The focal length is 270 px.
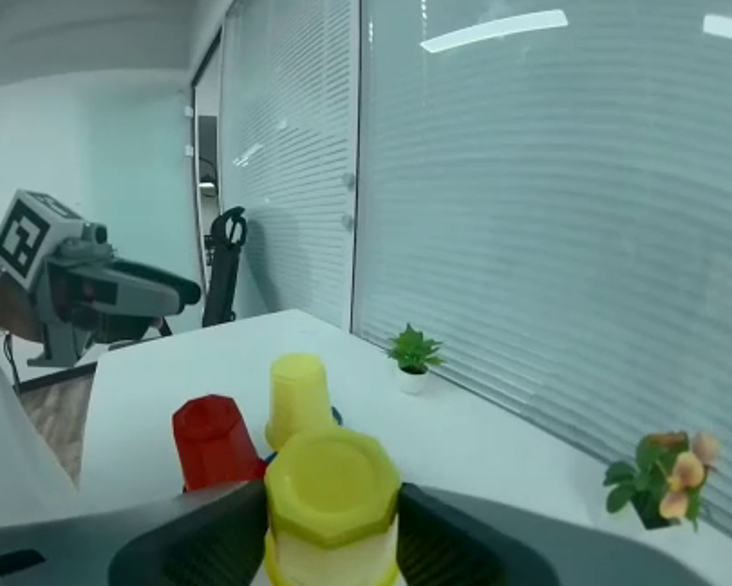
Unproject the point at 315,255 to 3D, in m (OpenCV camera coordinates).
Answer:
(-0.147, -0.112, 0.812)

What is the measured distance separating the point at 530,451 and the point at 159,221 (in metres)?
2.538

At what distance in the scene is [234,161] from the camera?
1202 millimetres

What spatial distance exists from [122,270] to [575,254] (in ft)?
1.800

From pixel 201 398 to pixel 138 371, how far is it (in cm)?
45.7

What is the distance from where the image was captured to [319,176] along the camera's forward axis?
75.4cm

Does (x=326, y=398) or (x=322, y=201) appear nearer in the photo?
(x=326, y=398)

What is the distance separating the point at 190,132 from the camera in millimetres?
1890

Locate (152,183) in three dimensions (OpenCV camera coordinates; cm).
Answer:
(-160.5, -94.4, 177.7)

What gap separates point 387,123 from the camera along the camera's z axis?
0.566m

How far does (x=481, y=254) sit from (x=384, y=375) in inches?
10.73

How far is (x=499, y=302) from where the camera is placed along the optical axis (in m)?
0.439

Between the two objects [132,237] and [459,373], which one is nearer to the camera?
[459,373]

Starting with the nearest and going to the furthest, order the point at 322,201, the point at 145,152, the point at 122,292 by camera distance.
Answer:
the point at 122,292 → the point at 322,201 → the point at 145,152

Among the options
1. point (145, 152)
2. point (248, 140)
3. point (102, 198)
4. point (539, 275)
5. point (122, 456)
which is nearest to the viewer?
point (122, 456)

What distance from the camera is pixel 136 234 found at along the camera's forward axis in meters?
1.738

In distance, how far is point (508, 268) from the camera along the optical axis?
0.425 meters

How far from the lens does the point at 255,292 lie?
120.7 centimetres

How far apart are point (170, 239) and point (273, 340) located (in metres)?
1.968

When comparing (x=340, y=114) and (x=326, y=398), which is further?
(x=340, y=114)

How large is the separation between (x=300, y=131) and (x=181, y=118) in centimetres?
186.9

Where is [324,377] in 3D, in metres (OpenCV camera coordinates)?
(-0.035, 0.070, 0.222)

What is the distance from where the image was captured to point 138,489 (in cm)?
19.5
